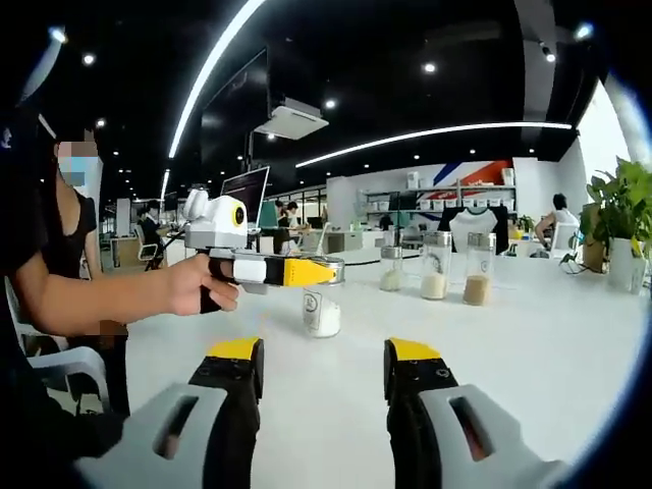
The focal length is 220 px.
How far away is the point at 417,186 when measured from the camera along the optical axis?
4.848 meters

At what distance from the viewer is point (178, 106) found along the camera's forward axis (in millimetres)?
2324

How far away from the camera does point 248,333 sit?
9.40 inches

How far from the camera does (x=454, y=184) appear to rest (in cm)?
432.0

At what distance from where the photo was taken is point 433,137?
3928mm

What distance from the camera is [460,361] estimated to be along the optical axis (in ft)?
0.516

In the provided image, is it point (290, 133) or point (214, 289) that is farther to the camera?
point (290, 133)

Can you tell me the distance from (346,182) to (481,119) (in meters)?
4.006

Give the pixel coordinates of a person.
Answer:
(61, 255)

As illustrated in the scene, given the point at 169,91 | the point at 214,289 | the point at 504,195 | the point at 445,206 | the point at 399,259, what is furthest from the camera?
the point at 445,206

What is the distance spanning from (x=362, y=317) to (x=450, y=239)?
20.3 cm

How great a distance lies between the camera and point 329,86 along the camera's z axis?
2.519m

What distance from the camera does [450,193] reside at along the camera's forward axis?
4320 millimetres

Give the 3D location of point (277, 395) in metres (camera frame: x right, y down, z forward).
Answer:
(-0.036, 0.119, 0.136)

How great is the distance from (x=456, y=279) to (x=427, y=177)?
5.303 m

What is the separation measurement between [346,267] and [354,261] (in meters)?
0.121

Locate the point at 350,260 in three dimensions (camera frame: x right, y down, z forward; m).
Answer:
(0.102, 0.060, 0.802)

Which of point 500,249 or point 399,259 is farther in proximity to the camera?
point 500,249
